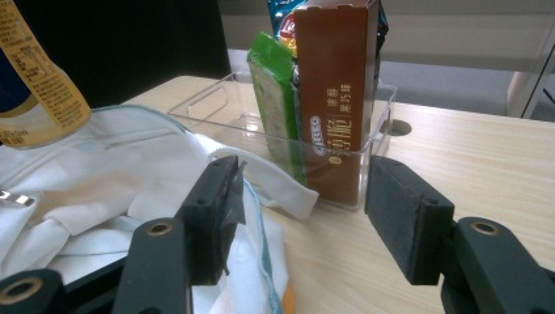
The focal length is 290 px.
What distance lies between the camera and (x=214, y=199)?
0.238 feet

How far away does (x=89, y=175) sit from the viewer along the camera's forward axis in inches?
11.60

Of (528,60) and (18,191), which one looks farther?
(528,60)

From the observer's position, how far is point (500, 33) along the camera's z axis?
1.20 meters

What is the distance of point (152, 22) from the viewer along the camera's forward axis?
1.36 metres

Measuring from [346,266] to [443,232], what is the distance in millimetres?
199

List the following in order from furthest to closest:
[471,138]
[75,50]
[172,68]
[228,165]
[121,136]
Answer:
[172,68] > [75,50] > [471,138] > [121,136] > [228,165]

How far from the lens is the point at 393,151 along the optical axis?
0.38 m

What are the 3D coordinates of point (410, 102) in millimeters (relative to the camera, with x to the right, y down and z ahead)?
(839, -347, 1790)

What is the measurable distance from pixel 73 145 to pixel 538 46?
160.8cm

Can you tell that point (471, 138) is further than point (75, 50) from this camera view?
No

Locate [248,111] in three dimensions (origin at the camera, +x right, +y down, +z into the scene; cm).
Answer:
(-5.3, -8.2, 51.3)

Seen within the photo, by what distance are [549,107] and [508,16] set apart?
487 mm

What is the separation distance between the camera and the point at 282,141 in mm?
288

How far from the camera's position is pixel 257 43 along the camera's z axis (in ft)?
1.04

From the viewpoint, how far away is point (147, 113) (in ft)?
0.72

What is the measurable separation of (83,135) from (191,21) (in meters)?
1.35

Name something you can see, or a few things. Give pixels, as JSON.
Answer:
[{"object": "clear tray", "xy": [223, 104]}]
